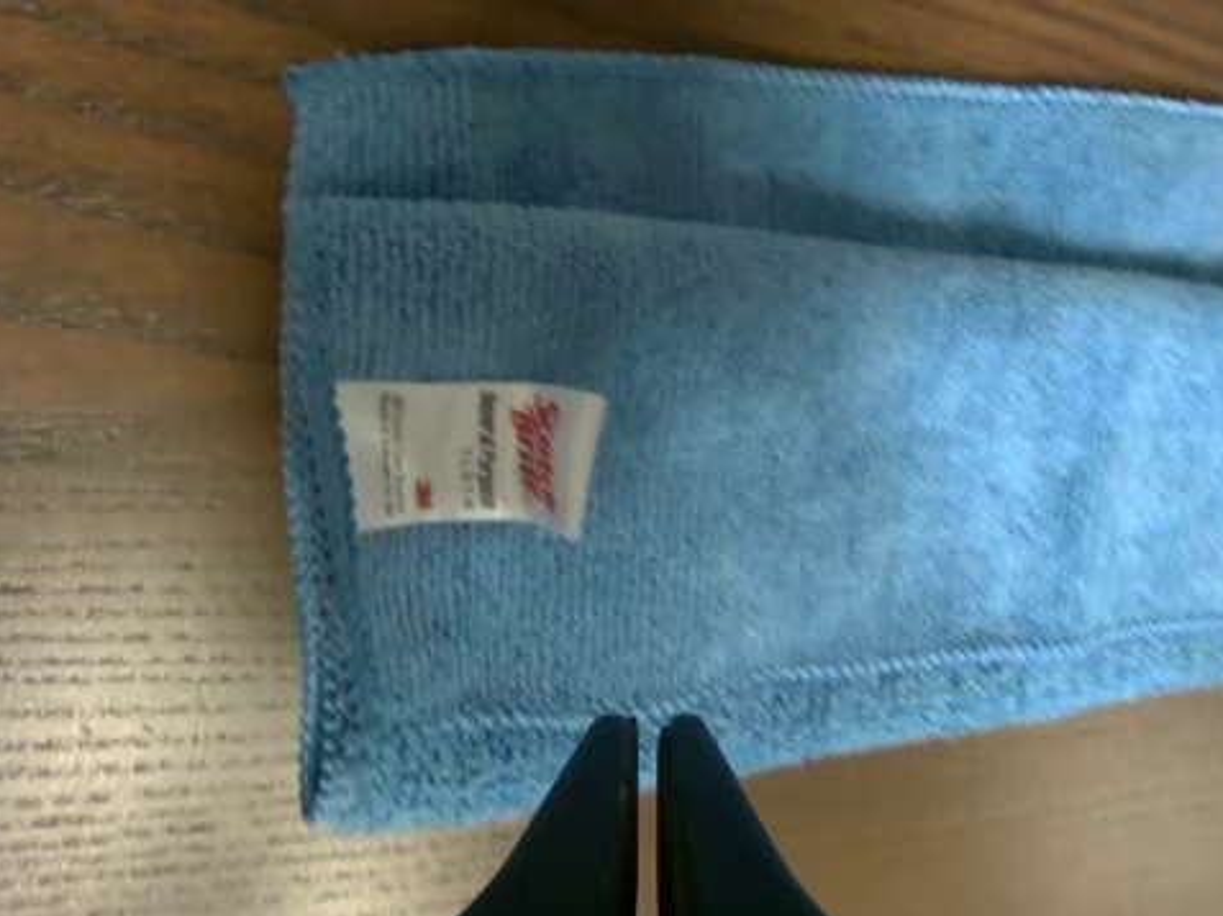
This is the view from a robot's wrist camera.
the white tag - width: 0.8 inches.
length of the white tag: 1.4 inches.
the white tag vs the cloth closest: The white tag.
